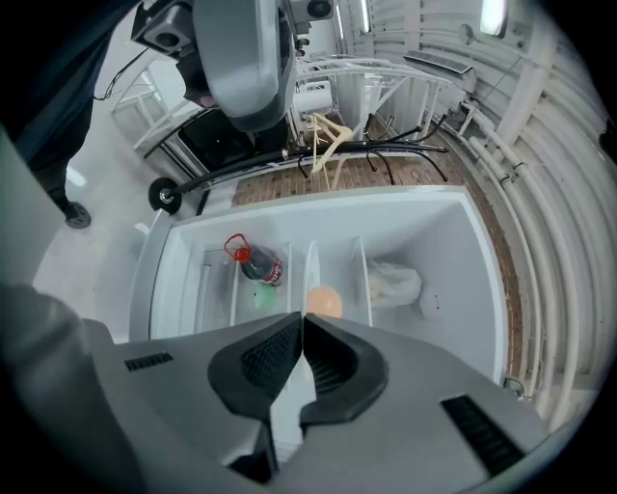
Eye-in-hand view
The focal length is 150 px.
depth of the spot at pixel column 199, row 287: 40.1 cm
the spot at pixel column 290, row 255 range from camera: 41.2 cm
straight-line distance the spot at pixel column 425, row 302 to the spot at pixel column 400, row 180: 96.9 cm
